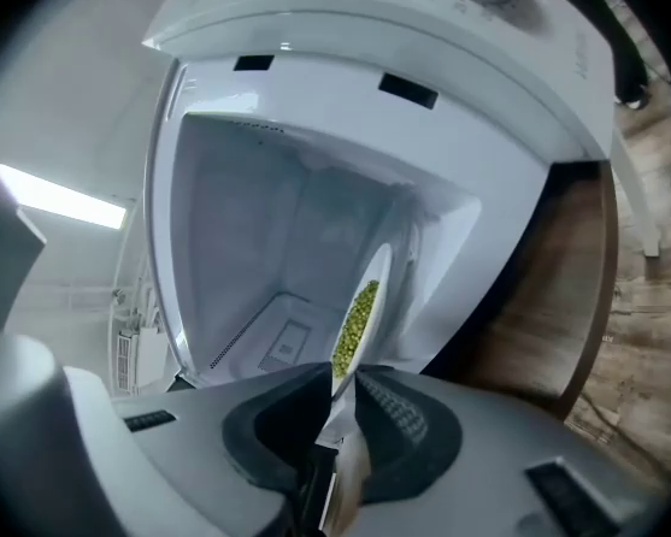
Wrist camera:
How far away from the viewer does the point at <277, 287> sit?
A) 156 mm
B) 98 mm
C) 395 mm
D) 248 mm
=> C
hey which is further back, the point at <199, 336> or the point at <200, 216>
A) the point at <200, 216>
B) the point at <199, 336>
=> B
Determine the distance from the point at <199, 336> to the point at <183, 283>.
A) 149 mm
B) 81 mm
=> B
Depth estimate for the point at <339, 314>, please.
A) 414 mm
B) 258 mm
=> A
distance from camera to the point at <183, 283>?
A) 507 mm
B) 134 mm
C) 261 mm
=> B
I need to know if the point at <235, 365> is closer than 400 mm to the camera.
A) No
B) Yes
=> B
